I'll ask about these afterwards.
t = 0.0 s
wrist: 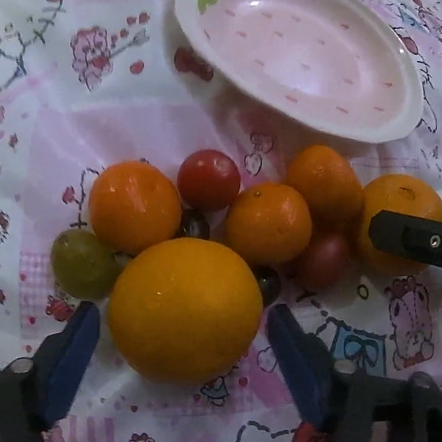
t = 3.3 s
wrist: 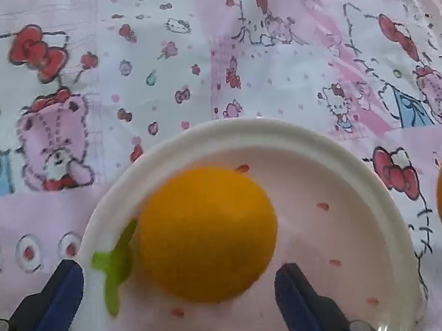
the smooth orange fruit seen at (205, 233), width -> about 6.1 centimetres
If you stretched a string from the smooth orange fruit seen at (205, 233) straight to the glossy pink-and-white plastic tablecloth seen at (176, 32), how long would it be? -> about 13.4 centimetres
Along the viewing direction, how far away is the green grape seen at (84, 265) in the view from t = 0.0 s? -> about 11.8 centimetres
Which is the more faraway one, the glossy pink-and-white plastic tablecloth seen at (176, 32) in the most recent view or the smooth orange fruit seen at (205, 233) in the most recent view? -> the glossy pink-and-white plastic tablecloth
